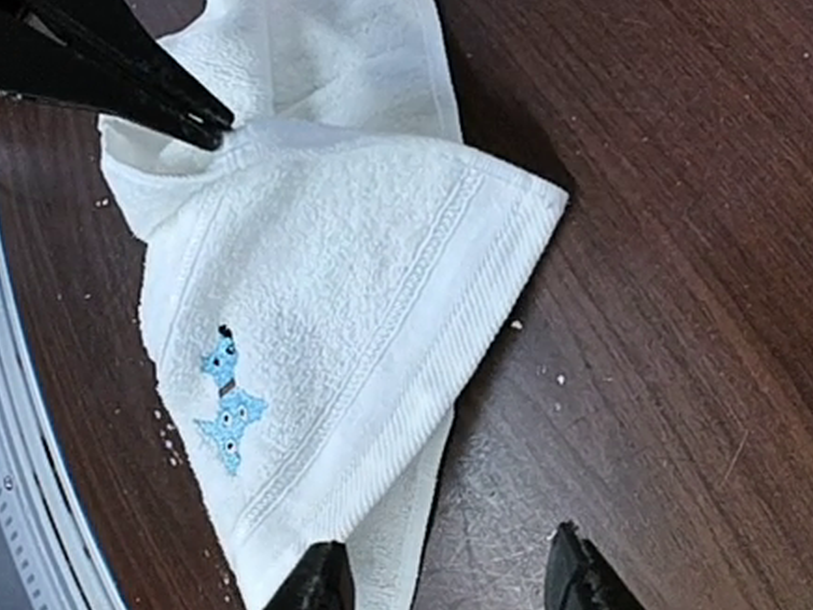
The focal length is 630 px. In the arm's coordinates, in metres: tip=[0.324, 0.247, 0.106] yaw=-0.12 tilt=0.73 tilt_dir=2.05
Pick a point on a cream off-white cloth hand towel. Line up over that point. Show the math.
Cream off-white cloth hand towel: pixel (342, 256)
Spot straight below the gripper: (592, 464)
Offset right in the image ≈ -0.078 m
Offset up in the image ≈ 0.066 m
Image right, in the arm's axes = (cos(yaw), sin(yaw)) = (cos(-0.12), sin(-0.12)) = (0.993, -0.120)
Image up, in the arm's axes = (-sin(yaw), cos(yaw)) = (0.120, 0.993)
Move = offset right · image right + offset up · image up = -0.078 · (0.993, -0.120) + 0.066 · (0.120, 0.993) = (-0.070, 0.075) m
New position = tip + move = (0.324, 0.247) + (-0.070, 0.075) = (0.254, 0.322) m
Distance to move = √((-0.070)² + 0.075²) = 0.103 m
Already lined up (within 0.02 m)? 0.103 ≥ 0.02, so no
